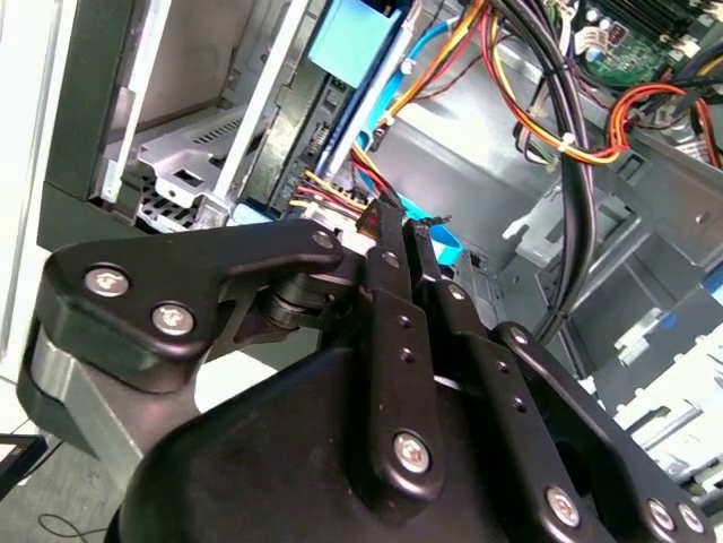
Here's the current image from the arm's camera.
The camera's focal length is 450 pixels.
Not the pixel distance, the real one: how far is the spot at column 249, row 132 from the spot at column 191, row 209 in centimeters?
It comes to 4.6 centimeters.

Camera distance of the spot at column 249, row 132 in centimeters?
The spot at column 249, row 132 sits about 18.2 centimeters away.

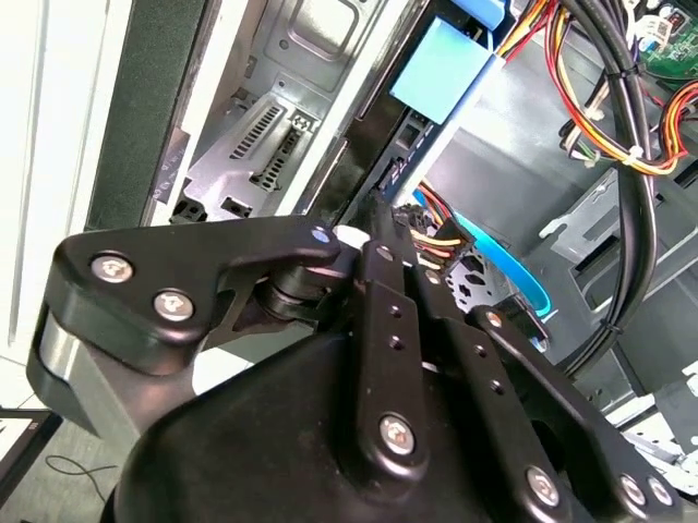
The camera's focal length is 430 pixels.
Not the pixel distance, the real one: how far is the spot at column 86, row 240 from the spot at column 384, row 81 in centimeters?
It comes to 10.4 centimeters.

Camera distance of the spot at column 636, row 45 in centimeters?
The spot at column 636, row 45 sits about 22.9 centimeters away.

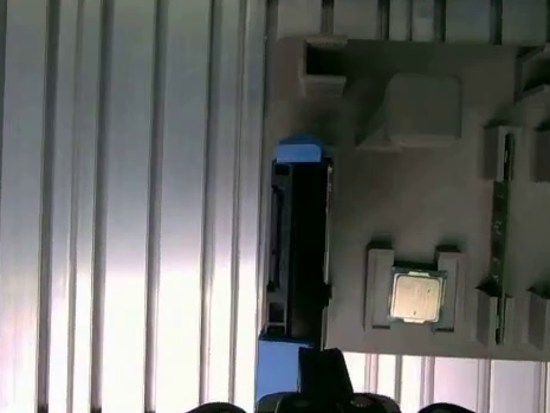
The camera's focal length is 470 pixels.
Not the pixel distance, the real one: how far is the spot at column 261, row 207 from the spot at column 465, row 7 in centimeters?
It comes to 20.2 centimeters.

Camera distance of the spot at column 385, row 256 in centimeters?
The spot at column 385, row 256 sits about 31.4 centimeters away.

